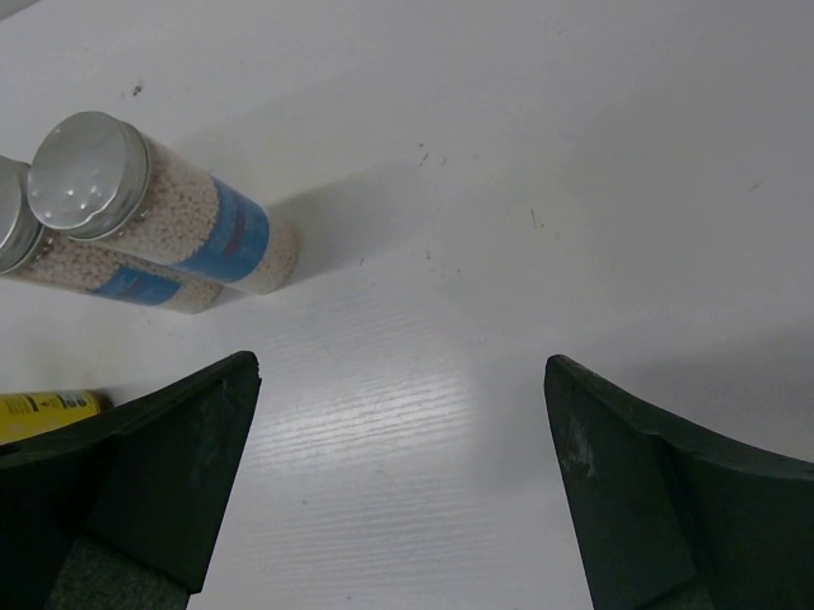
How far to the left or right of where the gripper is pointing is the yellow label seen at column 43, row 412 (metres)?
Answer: left by 0.240 m
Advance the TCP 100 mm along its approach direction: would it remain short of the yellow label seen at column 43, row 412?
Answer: no
